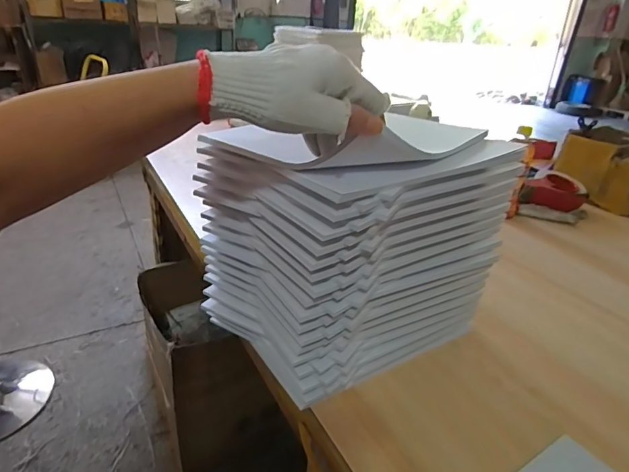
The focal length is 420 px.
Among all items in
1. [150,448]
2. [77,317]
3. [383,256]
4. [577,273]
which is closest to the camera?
[383,256]

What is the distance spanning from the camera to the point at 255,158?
1.298 feet

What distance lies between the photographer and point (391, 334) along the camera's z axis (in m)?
0.51

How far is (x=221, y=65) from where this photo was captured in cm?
28.6

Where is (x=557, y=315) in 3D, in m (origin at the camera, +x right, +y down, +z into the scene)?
(0.370, 0.122, 0.657)

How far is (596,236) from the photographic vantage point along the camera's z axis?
36.69 inches

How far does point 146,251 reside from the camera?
224.0cm

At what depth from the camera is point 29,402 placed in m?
1.31

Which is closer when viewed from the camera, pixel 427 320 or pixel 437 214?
pixel 437 214

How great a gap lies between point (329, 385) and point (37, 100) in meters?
0.37

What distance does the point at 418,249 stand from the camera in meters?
0.46

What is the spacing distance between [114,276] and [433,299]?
5.887 ft

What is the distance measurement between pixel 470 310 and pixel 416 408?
0.18 meters

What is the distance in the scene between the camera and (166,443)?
1.28 meters

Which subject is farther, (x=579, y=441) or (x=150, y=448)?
(x=150, y=448)

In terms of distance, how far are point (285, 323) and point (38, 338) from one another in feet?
5.15

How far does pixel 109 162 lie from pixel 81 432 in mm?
1303

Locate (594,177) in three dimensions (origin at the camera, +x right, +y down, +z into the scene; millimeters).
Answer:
(694, -145, 1075)

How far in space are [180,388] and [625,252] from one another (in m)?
1.02

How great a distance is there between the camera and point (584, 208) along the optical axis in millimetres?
1043

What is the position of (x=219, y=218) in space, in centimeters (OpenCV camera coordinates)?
(-10.8, -1.9, 47.6)

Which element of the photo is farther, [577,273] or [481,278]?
[577,273]

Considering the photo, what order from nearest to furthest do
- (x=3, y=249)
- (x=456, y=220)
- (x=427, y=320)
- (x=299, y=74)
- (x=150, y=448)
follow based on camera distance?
(x=299, y=74) < (x=456, y=220) < (x=427, y=320) < (x=150, y=448) < (x=3, y=249)
